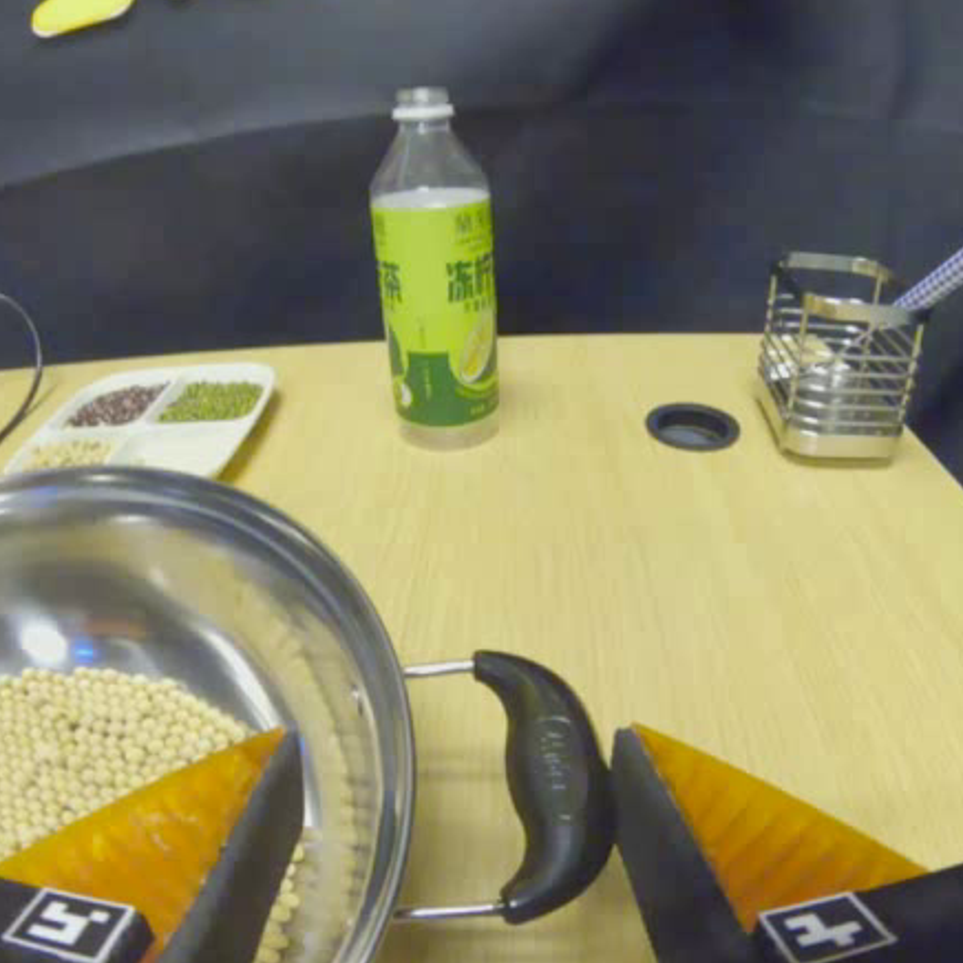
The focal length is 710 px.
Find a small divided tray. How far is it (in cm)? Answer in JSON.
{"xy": [195, 440], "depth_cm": 40.1}
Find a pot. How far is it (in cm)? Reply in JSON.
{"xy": [107, 568], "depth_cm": 24.6}
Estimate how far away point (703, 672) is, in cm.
24.2
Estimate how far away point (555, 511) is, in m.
0.340
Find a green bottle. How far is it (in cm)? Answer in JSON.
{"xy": [431, 208], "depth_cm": 32.6}
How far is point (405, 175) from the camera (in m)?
0.327
